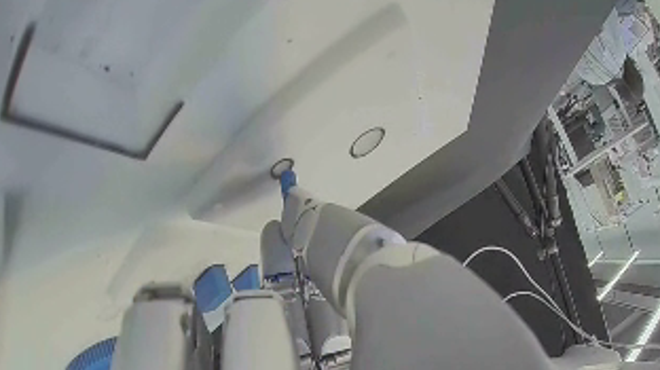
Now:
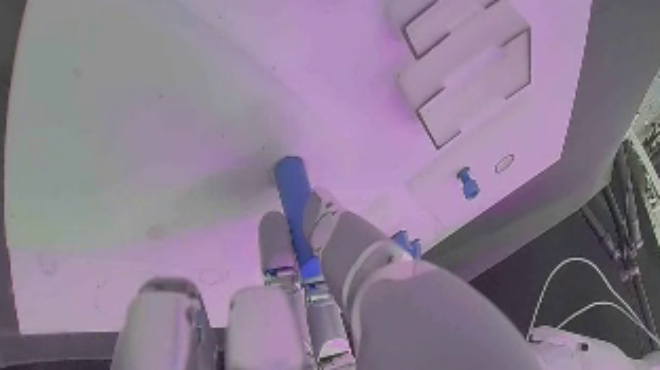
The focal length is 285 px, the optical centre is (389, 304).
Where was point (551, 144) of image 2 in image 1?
[450, 109]
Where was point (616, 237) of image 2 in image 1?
[533, 214]
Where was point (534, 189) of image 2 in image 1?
[431, 169]
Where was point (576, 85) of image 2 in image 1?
[492, 10]
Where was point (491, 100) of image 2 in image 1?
[239, 7]
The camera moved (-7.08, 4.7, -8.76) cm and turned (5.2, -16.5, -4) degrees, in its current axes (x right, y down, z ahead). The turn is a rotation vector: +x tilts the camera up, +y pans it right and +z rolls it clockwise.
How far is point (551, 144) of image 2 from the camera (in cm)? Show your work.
Same point in image 1: (450, 109)
Lens distortion: too large to triangulate
Depth ≈ 25.7 cm
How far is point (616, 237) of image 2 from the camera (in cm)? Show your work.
Same point in image 1: (533, 214)
Lens distortion: too large to triangulate
Depth ≈ 64.0 cm
